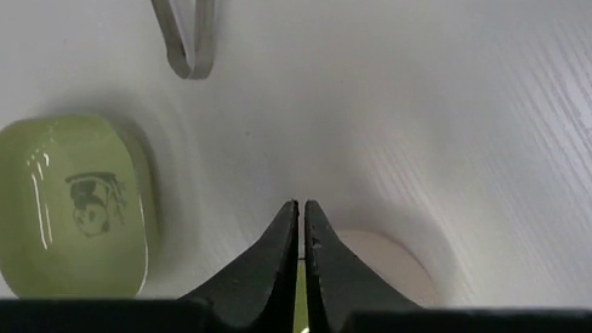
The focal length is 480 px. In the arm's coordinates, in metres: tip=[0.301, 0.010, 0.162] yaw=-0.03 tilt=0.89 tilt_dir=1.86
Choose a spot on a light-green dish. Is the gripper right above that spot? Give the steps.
Light-green dish: pixel (66, 178)
Where the gripper would land: (388, 166)
Gap right in the picture ≈ -0.255 m
Gap up in the picture ≈ -0.020 m
Picture right, in the arm's axes = (cos(yaw), sin(yaw)) = (cos(-0.03), sin(-0.03)) = (1.000, -0.030)
Picture up, in the arm's axes = (-sin(yaw), cos(yaw)) = (0.030, 1.000)
Move = gap right × picture right + gap up × picture up = -0.255 × (1.000, -0.030) + (-0.020) × (0.030, 1.000) = (-0.256, -0.012) m
Goal = tip + move = (0.301, 0.010) + (-0.256, -0.012) = (0.045, -0.002) m
Length of the move = √((-0.256)² + (-0.012)²) = 0.256 m
Lined up (within 0.02 m)? 0.256 ≥ 0.02, so no
